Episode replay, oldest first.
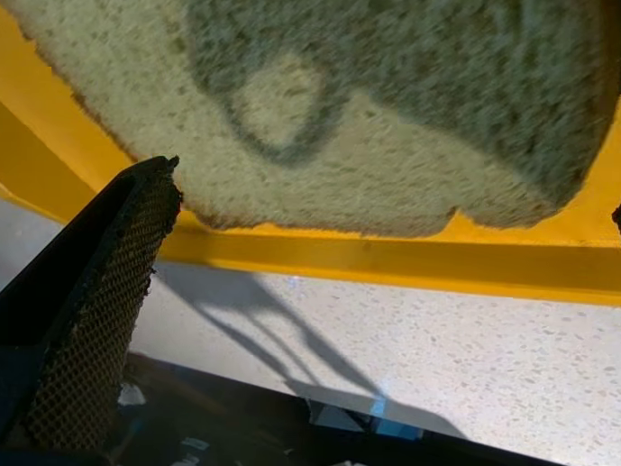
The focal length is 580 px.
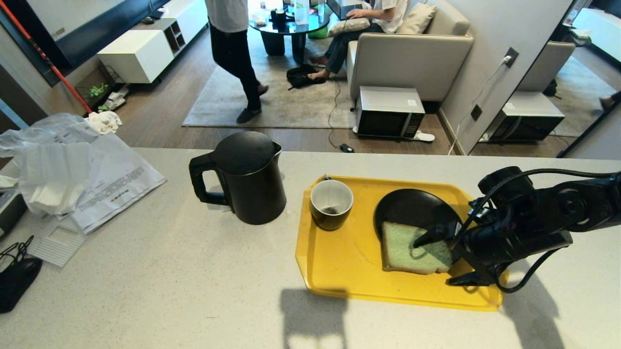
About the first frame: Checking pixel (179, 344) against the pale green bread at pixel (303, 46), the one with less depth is the pale green bread at pixel (303, 46).
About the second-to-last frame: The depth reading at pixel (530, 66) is 8.8 cm.
